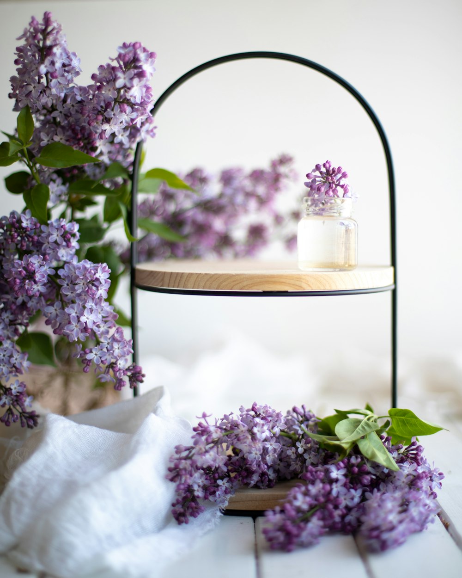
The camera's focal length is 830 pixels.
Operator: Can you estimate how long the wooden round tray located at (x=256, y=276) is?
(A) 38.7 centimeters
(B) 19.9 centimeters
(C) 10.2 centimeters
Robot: B
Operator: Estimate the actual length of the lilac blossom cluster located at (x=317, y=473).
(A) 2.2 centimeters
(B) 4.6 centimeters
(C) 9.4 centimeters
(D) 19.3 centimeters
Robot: D
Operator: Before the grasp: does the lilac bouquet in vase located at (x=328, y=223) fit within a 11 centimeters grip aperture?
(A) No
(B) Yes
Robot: B
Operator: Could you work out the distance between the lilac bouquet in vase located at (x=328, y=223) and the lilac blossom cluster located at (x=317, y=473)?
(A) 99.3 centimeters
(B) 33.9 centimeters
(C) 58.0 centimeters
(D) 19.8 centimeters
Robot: D
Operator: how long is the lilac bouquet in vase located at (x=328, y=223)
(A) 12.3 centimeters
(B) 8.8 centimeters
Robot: B
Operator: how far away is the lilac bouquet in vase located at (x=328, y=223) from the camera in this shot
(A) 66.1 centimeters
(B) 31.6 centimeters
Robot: A
